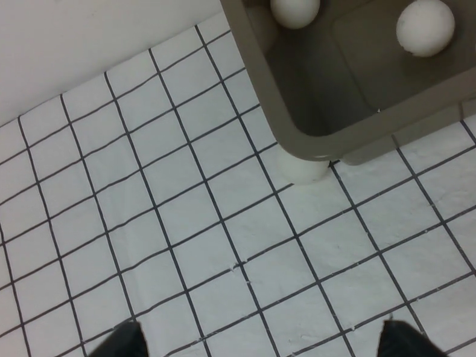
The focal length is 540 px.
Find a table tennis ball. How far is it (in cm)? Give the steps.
Pixel: (425, 23)
Edge pixels: (396, 28), (453, 28)
Apparent span = 453 - 396 = 57 px
True span ~ 4.0 cm
Depth = focal length * true span / apparent span = 540 * 4.0 / 57 = 37.9 cm
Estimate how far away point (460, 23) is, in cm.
41.7
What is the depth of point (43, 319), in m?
0.448
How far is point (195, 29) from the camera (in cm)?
49.4
